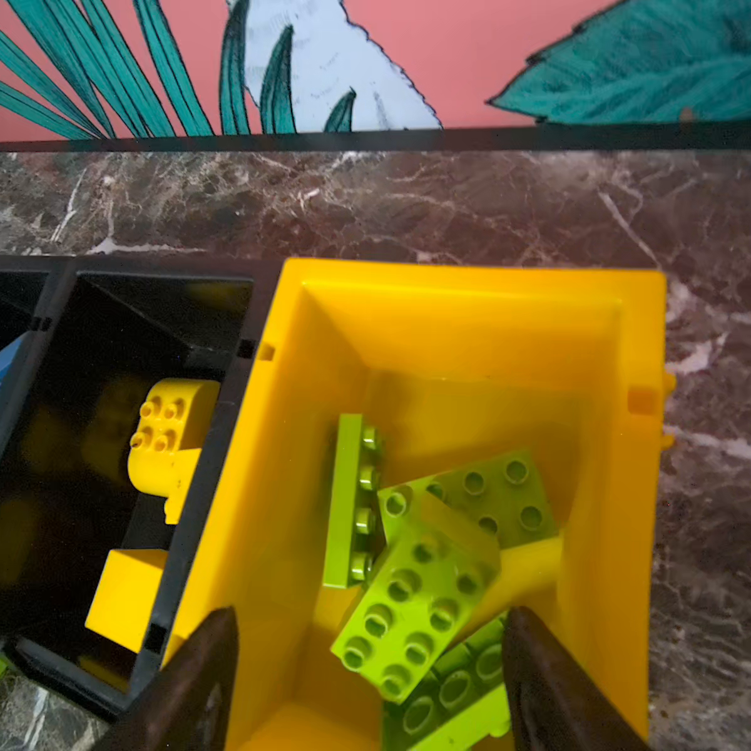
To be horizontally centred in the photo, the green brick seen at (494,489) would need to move left.
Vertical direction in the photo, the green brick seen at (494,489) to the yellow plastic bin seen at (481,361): up.
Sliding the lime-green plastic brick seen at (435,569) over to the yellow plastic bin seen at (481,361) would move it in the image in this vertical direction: up.
